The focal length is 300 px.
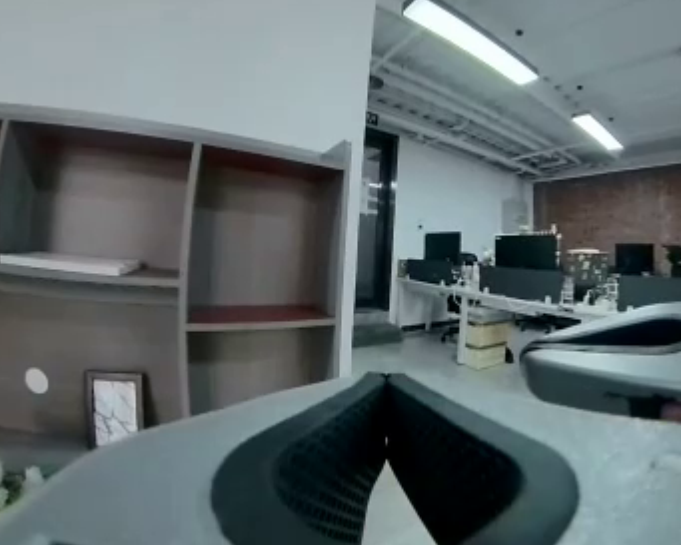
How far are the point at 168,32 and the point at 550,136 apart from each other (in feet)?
15.24

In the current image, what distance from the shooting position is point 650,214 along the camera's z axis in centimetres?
305.2

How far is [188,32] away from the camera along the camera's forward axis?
0.47 metres

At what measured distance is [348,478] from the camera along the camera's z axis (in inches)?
3.46

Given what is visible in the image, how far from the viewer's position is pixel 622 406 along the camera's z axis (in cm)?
8.3

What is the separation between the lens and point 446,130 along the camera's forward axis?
3618mm

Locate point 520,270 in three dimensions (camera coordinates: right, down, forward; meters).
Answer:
(1.464, 0.017, 2.214)

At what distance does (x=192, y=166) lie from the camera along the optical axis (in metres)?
0.42

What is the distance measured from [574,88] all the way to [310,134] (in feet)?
10.94

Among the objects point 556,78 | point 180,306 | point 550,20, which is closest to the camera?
point 180,306

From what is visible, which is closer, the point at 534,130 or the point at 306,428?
the point at 306,428

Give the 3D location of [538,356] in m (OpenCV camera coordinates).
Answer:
(0.094, 0.044, 0.128)

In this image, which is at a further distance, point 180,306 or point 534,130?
point 534,130

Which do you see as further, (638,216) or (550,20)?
(638,216)

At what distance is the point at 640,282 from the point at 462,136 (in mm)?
3140

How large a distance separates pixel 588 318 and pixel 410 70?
252.6cm

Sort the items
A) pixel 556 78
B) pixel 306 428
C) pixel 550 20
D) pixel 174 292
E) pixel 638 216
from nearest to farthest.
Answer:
pixel 306 428 → pixel 174 292 → pixel 550 20 → pixel 556 78 → pixel 638 216

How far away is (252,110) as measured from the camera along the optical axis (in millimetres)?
557

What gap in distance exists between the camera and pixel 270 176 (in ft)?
1.94

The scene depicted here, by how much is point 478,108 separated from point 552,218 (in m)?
3.08

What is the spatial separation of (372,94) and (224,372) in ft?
11.11

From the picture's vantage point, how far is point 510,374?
101.32 inches

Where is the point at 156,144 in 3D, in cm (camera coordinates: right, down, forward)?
(-30.2, -19.5, 43.0)
